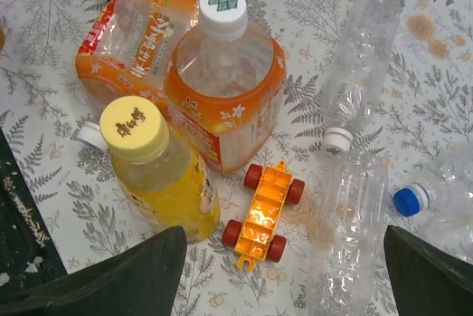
Input: In the wrist camera image, does the yellow cap seen at (134, 125) need to be moved right or left to be at the white cap seen at (222, 3)?
A: left
B: right
Output: B: right
Input: can you tell me if the white cap seen at (222, 3) is down or up from the yellow bottle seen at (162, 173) in the picture?
A: up
B: down
Output: A: up
Input: Camera stays still; the yellow bottle moves. Right or left to be horizontally centred?
A: right
B: left
Output: A: right
Input: Image-space vertical direction needed to move the white cap seen at (222, 3) onto the yellow cap seen at (134, 125): up or down?
A: up
B: down
Output: B: down
